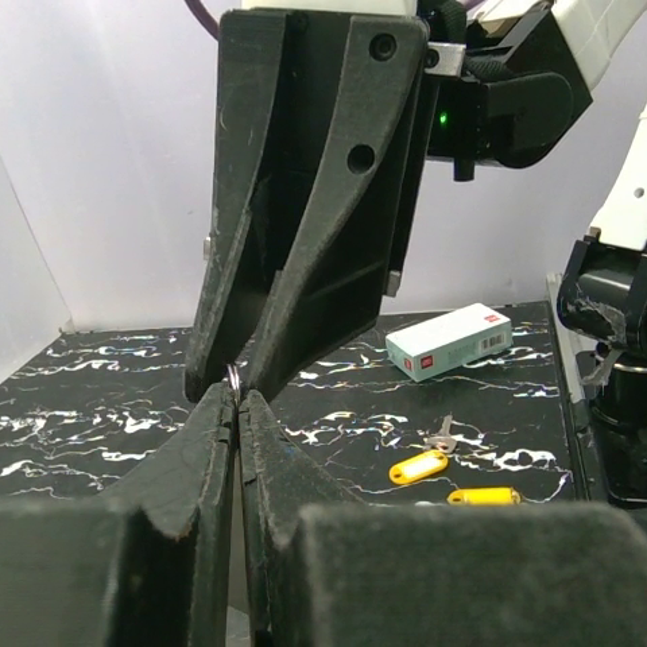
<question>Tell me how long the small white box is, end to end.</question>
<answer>Around 12 cm, longest side.</answer>
